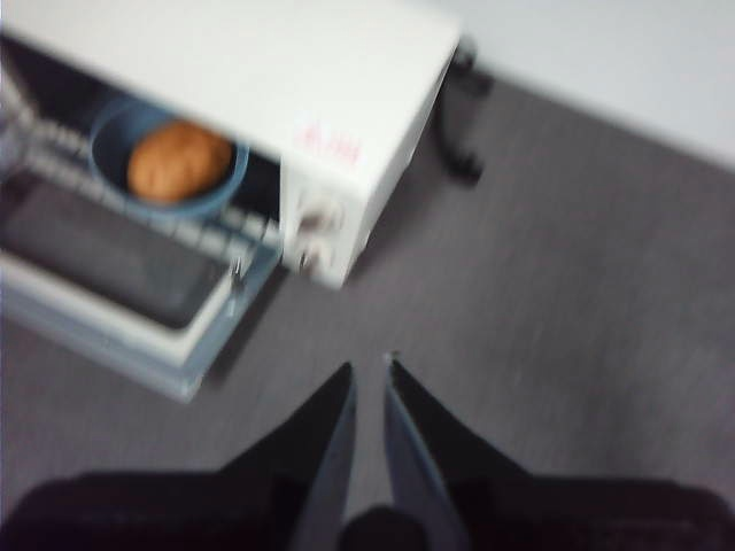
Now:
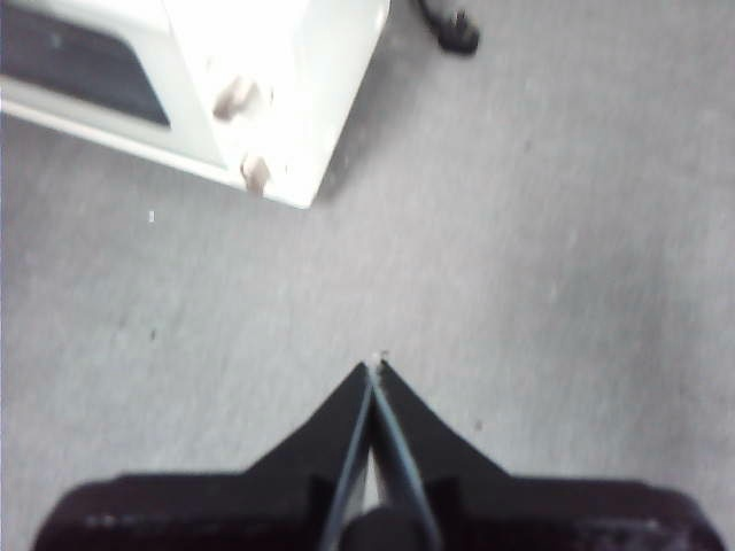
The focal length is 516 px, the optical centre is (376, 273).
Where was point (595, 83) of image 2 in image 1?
[567, 214]
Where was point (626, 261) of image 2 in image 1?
[576, 358]
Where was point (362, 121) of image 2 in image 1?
[385, 220]
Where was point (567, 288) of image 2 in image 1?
[529, 374]
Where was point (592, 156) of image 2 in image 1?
[558, 272]
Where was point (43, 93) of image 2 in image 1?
hidden
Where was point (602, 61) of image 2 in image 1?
[574, 198]
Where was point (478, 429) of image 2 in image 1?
hidden
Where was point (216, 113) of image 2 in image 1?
[300, 224]
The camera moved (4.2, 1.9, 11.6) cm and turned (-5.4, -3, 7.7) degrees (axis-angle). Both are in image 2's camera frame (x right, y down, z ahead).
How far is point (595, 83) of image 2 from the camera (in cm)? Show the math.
Match in image 1: (567, 214)
Lens distortion: small
Corrected for the turn = (567, 214) rotated by (5.4, 3, -7.7) degrees = (589, 134)
Disparity in y = 134 - 83 = 51 px
Pixels from centre = 134 - 273 = -139 px
Depth = (focal length * move down - pixels from centre * move ahead) / disparity = (516 * 1.9 - (-139) * 11.6) / 51 = (980.4 - (-1612.4)) / 51 = 2592.8 / 51 = 50.8 cm
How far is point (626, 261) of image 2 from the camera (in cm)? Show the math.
Match in image 1: (576, 358)
Lens distortion: small
Corrected for the turn = (576, 358) rotated by (5.4, 3, -7.7) degrees = (612, 281)
Disparity in y = 281 - 261 = 20 px
Pixels from centre = 281 - 273 = 8 px
Depth = (focal length * move down - pixels from centre * move ahead) / disparity = (516 * 1.9 - 8 * 11.6) / 20 = (980.4 - 92.8) / 20 = 887.6 / 20 = 44.4 cm
